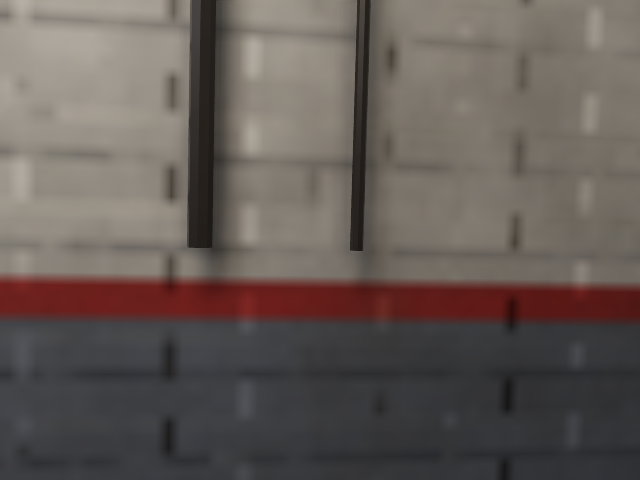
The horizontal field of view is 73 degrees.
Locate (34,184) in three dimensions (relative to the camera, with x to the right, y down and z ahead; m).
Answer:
(-0.424, -0.082, 0.645)

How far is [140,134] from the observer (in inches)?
25.77

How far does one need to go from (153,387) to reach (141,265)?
0.19 m

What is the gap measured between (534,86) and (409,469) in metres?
0.66

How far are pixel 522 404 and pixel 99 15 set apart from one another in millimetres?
903

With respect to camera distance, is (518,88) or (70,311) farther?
(518,88)

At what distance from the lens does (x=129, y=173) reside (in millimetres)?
656

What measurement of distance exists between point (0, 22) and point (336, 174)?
537 millimetres

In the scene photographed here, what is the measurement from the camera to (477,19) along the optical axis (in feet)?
2.26

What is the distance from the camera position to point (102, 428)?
0.67 metres

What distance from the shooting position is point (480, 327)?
0.71 meters

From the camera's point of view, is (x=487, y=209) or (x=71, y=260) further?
(x=487, y=209)

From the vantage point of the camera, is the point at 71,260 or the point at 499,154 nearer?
the point at 71,260

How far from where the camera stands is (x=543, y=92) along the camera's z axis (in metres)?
0.70

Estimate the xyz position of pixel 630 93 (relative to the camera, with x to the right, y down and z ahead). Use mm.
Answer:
(512, -241, 716)

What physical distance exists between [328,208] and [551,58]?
0.44 m

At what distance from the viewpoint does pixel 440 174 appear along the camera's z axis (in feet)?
2.28

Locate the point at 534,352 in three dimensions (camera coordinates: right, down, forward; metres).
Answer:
(0.357, 0.187, 0.723)

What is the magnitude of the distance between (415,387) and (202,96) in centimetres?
55.4

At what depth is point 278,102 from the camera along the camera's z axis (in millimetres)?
670

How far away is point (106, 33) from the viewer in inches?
25.36
